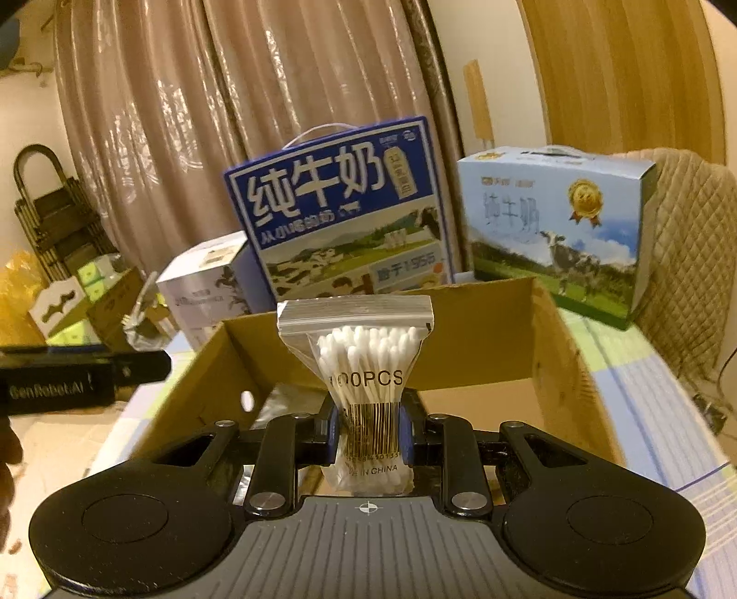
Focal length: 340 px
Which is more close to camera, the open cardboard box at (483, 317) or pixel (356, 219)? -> The open cardboard box at (483, 317)
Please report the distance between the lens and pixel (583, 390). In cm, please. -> Around 18.0 cm
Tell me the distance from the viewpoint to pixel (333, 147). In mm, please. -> Around 319 mm
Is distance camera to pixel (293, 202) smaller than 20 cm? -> Nope
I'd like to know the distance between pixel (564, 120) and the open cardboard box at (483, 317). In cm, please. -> Around 39.4 cm
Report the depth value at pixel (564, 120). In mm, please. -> Around 419 mm
